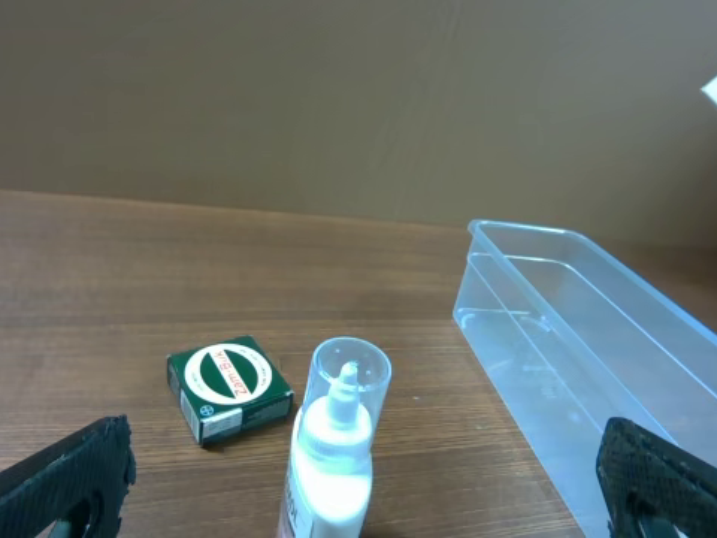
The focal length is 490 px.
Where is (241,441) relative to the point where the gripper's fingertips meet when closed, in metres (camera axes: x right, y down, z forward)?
(-0.075, 0.075, 0.212)

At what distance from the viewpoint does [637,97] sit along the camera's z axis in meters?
0.654

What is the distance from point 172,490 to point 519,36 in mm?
583

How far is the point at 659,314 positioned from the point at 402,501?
0.268 m

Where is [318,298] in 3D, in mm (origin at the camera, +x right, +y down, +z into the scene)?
(-38, 28, 470)

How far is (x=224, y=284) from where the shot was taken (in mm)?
459

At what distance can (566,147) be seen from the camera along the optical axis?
67.1 cm

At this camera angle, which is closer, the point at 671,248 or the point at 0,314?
the point at 0,314

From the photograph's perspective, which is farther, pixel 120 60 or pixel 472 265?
pixel 120 60

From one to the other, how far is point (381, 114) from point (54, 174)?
37.6 centimetres

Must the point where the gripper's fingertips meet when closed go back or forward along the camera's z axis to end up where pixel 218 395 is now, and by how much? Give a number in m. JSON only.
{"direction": "forward", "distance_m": 0.210}

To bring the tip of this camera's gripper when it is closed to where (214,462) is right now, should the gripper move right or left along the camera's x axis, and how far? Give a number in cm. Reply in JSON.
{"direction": "left", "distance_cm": 8.7}

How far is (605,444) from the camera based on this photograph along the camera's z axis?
0.092 meters

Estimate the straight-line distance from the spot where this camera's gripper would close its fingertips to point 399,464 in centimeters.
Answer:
24.2

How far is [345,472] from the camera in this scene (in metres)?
0.180

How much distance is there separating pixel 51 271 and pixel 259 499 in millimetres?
288

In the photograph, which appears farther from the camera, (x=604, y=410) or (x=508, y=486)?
(x=508, y=486)

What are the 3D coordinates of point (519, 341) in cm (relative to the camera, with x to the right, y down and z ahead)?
(12.5, 5.6, 37.4)

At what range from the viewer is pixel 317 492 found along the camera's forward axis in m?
0.180

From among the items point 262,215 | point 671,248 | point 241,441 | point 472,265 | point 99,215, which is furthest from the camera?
point 671,248

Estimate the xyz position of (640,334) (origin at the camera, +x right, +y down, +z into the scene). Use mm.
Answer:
(242, 56, 410)

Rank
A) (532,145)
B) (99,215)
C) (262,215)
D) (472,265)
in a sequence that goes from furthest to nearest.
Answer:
(532,145) > (262,215) > (99,215) > (472,265)

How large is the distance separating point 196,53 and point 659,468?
54.7 cm

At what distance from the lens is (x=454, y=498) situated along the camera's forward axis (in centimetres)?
30.1

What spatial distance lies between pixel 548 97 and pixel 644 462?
2.081 ft

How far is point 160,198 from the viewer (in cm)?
58.0

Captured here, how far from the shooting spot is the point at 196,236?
52.9cm
